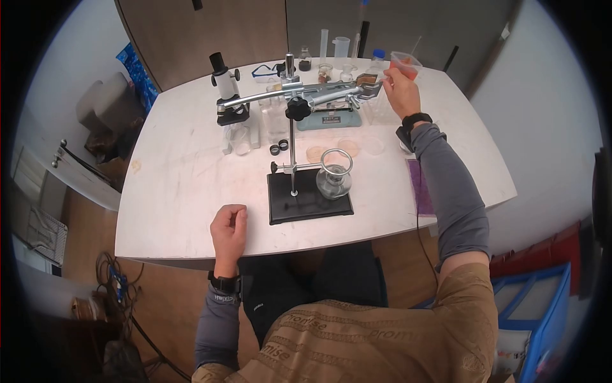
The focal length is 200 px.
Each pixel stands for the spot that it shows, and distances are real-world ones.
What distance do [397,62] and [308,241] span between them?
2.371 feet

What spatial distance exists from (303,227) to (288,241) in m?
0.05

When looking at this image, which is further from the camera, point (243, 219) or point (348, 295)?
point (348, 295)

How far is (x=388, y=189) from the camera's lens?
47.8cm

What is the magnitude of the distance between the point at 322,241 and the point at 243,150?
12.71 inches

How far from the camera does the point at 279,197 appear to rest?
22.08 inches

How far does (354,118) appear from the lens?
541 mm

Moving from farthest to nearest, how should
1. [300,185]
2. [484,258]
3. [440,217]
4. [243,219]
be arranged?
[300,185] > [243,219] > [440,217] > [484,258]

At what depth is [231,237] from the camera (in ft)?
1.19

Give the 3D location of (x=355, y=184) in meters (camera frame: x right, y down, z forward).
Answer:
(0.115, -0.033, 0.481)

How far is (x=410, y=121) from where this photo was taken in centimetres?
35.7

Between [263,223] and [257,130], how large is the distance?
0.26 metres

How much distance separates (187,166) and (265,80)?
0.42 m

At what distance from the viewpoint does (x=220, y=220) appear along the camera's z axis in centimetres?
37.5

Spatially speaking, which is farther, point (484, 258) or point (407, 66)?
point (407, 66)

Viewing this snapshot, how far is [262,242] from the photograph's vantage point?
42.8 cm

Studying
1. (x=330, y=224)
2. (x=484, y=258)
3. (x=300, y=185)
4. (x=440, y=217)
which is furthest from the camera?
(x=300, y=185)

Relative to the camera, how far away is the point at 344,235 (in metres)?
0.44

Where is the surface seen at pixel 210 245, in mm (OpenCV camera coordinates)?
(-242, 117, 421)

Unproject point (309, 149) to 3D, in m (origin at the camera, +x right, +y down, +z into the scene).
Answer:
(-0.001, -0.127, 0.510)

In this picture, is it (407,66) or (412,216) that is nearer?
(412,216)

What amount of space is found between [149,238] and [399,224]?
2.273 feet

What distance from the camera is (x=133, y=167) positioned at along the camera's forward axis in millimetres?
517
